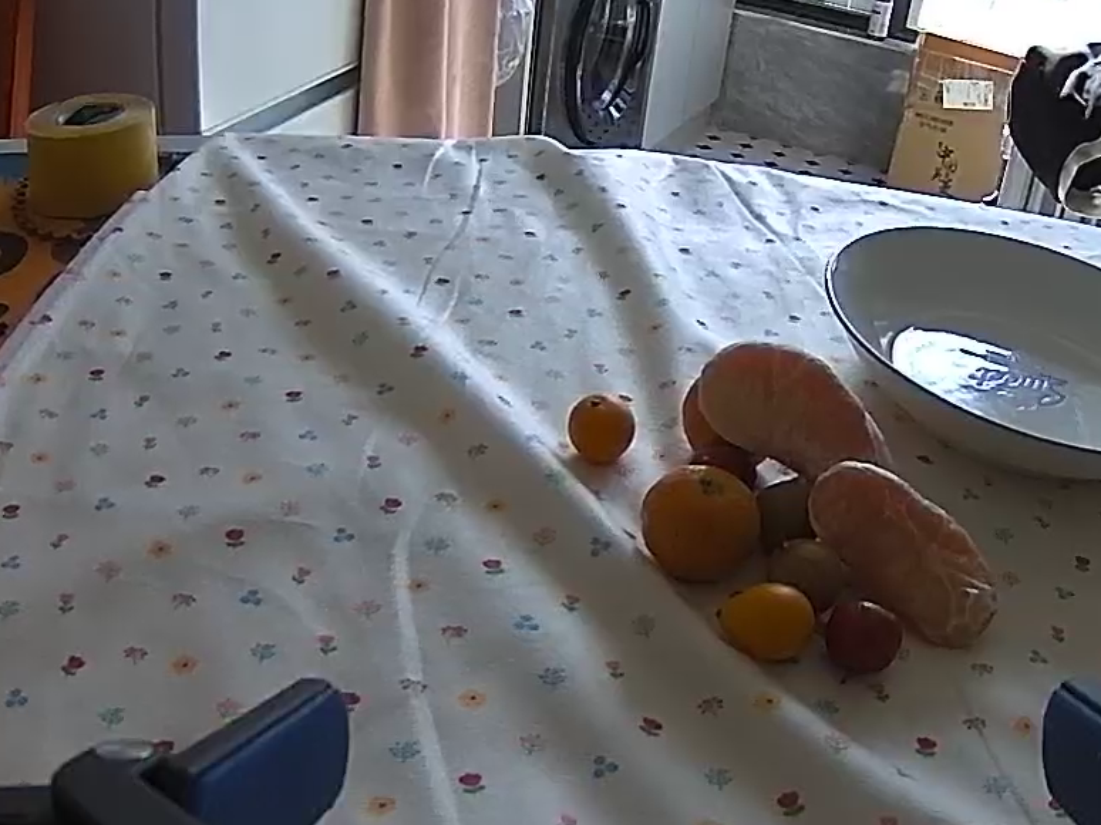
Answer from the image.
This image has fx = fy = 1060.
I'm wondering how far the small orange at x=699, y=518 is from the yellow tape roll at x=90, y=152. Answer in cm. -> Roughly 41 cm
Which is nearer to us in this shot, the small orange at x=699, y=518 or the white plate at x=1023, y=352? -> The small orange
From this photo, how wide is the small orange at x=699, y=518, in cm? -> Roughly 4 cm
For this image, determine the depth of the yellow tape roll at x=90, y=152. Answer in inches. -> Roughly 20 in
